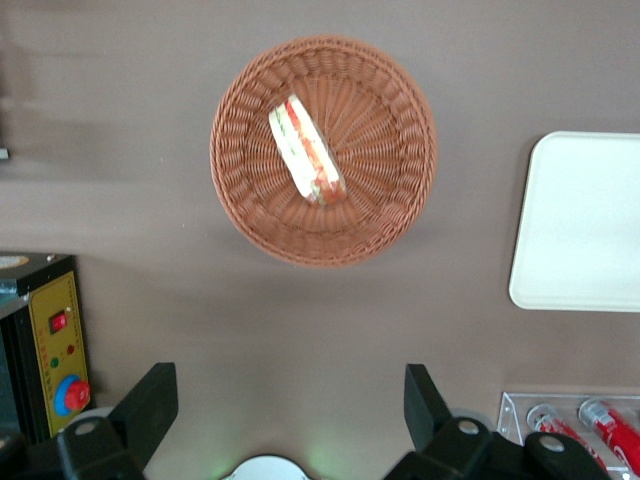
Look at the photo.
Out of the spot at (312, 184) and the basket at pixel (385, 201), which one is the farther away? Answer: That would be the basket at pixel (385, 201).
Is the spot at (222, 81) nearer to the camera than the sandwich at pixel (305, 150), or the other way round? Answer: The sandwich at pixel (305, 150) is closer.
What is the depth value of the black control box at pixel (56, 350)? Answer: It's 55.0 centimeters away.
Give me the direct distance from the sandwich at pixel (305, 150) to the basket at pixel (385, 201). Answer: Somewhere around 15.5 centimeters.
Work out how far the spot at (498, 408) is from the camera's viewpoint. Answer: It's about 65.9 centimeters away.
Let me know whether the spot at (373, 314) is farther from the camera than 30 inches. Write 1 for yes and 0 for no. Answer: 0
